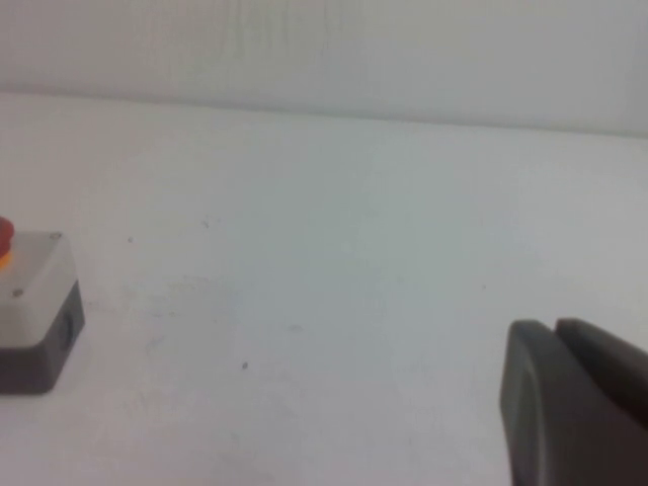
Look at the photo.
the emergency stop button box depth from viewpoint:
315 mm.
